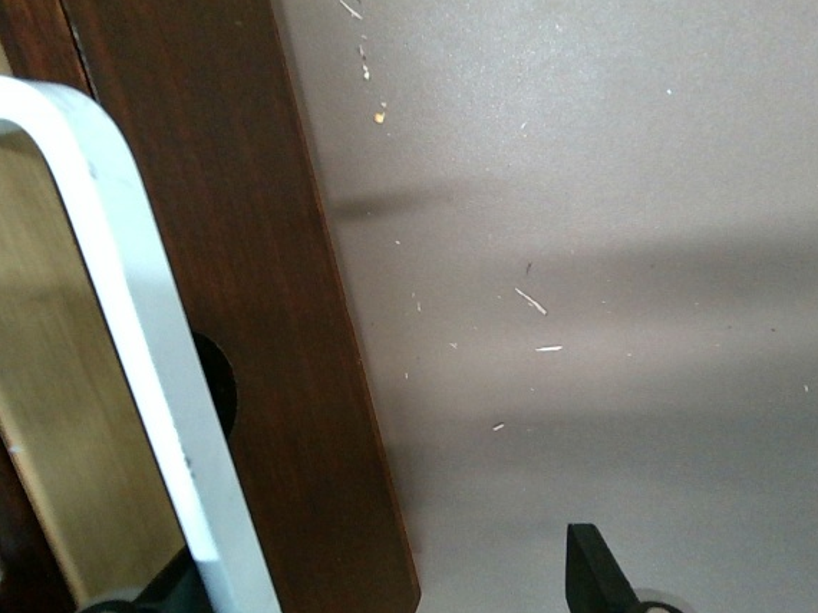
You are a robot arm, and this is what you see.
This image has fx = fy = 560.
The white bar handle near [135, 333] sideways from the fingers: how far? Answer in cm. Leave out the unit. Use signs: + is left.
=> 5.0
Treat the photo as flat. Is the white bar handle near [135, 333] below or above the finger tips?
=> above
